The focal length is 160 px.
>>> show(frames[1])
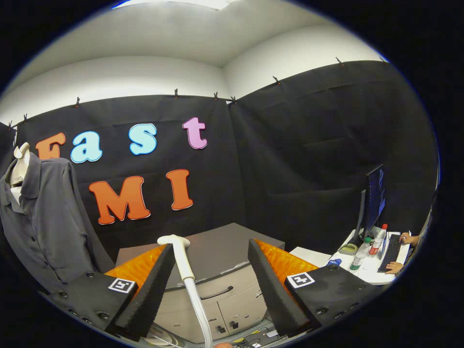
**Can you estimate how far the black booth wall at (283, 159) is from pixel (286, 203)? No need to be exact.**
373 millimeters

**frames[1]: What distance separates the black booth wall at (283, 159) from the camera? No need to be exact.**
1103 millimeters

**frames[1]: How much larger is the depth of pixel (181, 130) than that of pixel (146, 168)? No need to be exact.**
197 millimeters

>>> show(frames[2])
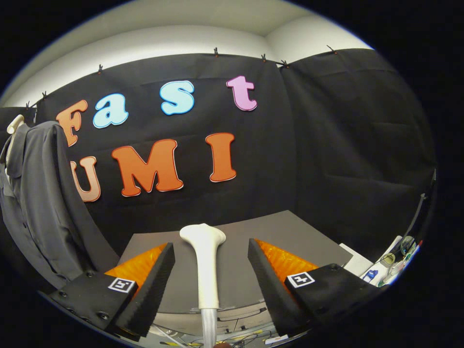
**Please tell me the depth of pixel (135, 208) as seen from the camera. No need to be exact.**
719 millimeters

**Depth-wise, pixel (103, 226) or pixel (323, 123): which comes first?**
pixel (103, 226)

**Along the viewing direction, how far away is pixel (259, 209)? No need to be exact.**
1106 millimeters

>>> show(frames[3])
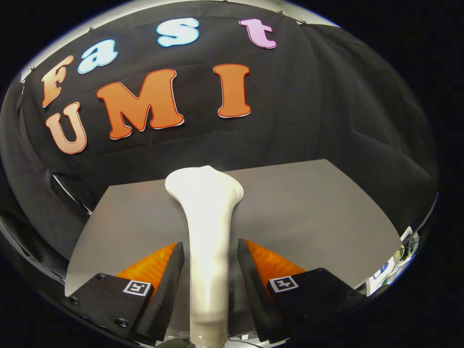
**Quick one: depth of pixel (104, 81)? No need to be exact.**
358 millimeters

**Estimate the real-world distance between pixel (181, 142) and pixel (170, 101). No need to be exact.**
222 millimeters

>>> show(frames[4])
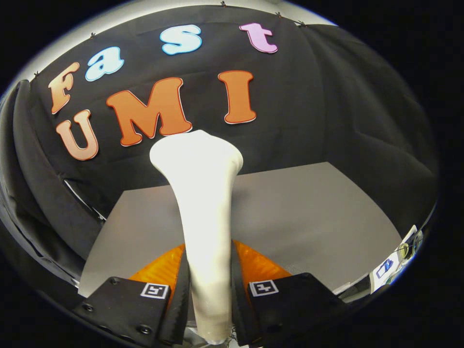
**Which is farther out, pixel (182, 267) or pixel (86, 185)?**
pixel (86, 185)

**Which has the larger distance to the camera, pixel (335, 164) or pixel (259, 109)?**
pixel (335, 164)

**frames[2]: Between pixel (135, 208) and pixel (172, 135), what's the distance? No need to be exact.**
510 millimeters

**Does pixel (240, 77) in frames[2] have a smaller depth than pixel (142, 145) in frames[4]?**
no

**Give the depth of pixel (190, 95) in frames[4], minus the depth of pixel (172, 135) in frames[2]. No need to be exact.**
-172 millimeters

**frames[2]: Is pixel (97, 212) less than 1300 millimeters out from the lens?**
yes

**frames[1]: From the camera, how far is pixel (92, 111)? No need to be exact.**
655 millimeters

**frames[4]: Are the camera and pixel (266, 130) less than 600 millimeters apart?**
no

